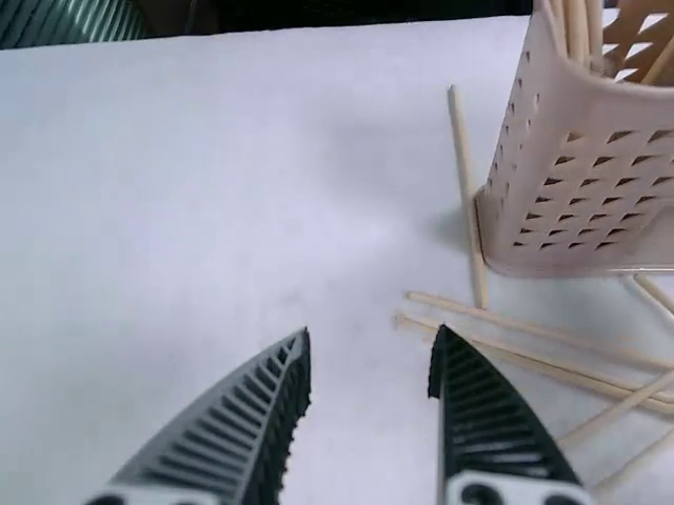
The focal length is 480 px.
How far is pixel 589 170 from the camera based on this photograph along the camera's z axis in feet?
0.633

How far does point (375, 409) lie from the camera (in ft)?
0.803

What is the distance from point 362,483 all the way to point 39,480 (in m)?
0.162

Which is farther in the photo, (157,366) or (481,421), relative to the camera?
(157,366)

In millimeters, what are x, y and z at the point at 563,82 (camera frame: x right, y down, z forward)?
(83, -57, 168)

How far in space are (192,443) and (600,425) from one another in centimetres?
22.6

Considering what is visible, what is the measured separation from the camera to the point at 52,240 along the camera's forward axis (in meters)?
0.289

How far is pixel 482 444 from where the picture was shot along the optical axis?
89 millimetres

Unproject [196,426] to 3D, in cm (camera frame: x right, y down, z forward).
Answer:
(-2.6, 3.6, 9.5)

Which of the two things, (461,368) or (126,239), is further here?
(126,239)

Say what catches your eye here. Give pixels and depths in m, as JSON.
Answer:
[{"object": "perforated basket", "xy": [574, 180], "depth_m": 0.198}, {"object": "single stick", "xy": [466, 201], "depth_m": 0.286}]

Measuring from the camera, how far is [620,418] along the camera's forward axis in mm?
240

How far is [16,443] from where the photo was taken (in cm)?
24.7

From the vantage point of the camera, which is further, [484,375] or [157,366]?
[157,366]

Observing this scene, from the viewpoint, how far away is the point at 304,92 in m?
0.322

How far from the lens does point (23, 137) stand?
0.318 metres

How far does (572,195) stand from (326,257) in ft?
0.424

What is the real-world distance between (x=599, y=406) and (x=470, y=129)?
172 millimetres
